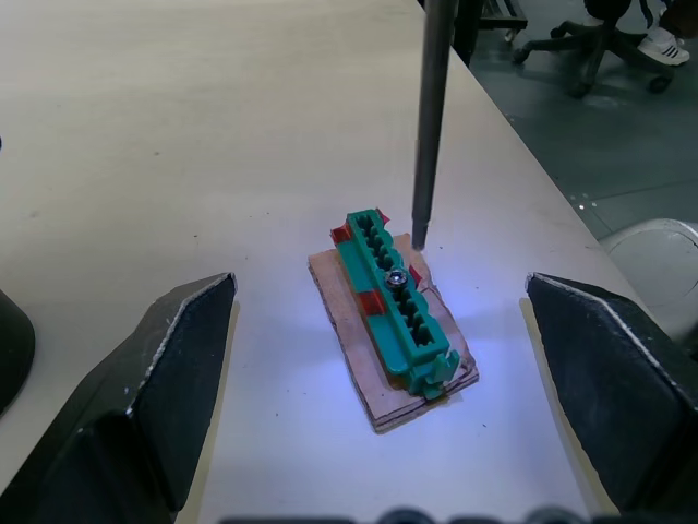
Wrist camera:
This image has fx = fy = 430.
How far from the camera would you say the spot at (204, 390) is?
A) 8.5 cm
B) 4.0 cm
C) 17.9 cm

A) 8.5 cm

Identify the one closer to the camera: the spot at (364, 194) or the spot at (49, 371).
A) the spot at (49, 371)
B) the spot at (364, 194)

A) the spot at (49, 371)

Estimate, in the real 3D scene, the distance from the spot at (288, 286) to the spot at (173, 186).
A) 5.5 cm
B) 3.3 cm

A) 5.5 cm

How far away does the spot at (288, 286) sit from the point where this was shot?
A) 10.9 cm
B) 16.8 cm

A) 10.9 cm

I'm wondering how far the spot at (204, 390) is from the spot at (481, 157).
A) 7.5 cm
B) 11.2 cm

B) 11.2 cm

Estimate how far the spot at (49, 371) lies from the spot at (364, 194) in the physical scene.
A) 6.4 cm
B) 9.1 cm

B) 9.1 cm

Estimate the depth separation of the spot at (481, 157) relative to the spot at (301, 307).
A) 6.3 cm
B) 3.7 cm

B) 3.7 cm

